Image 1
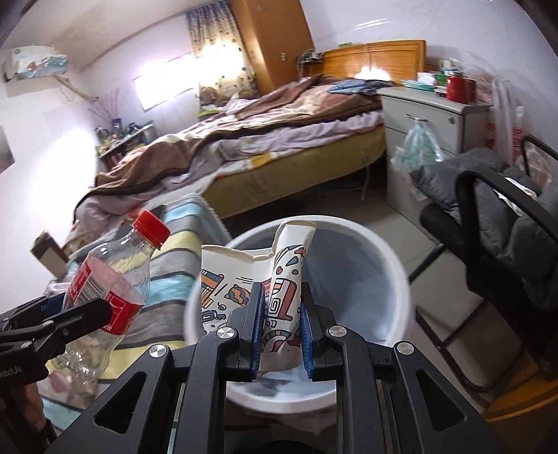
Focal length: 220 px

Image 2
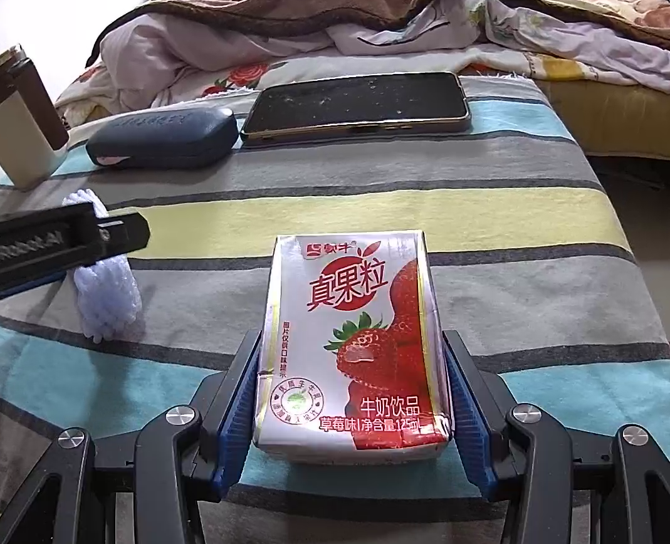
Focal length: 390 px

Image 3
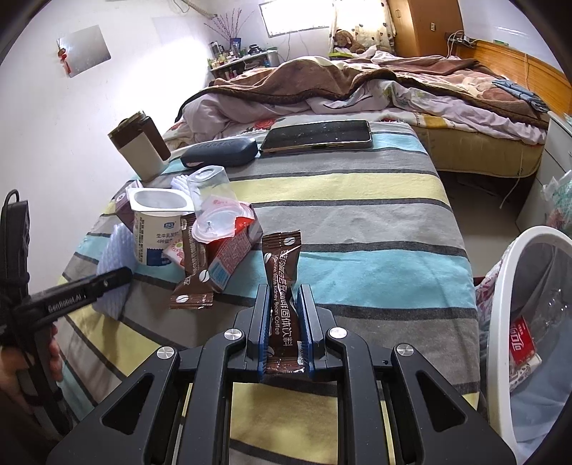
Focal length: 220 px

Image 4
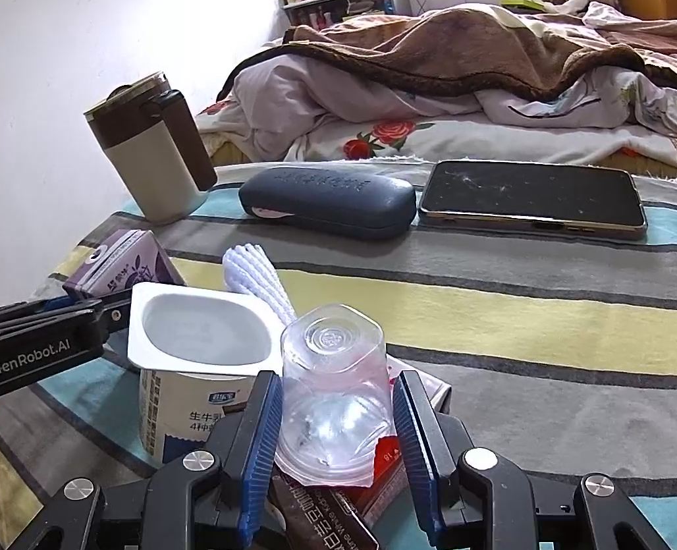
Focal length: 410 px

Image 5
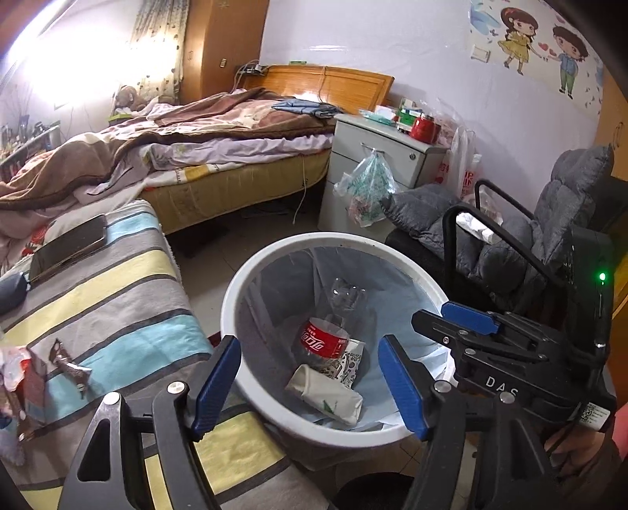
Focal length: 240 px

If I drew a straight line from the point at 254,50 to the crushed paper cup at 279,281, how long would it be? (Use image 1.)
Around 2558 millimetres.
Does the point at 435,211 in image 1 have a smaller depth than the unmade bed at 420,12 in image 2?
Yes.
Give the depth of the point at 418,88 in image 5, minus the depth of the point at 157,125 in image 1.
-1506 millimetres.
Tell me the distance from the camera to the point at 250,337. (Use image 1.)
Around 74 millimetres.
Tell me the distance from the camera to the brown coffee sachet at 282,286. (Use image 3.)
Around 115 millimetres.
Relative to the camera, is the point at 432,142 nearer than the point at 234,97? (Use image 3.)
Yes.
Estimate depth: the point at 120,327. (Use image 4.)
Around 162 millimetres.
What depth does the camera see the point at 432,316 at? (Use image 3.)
Around 107 millimetres.
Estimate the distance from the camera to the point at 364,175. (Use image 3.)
Around 211 millimetres.
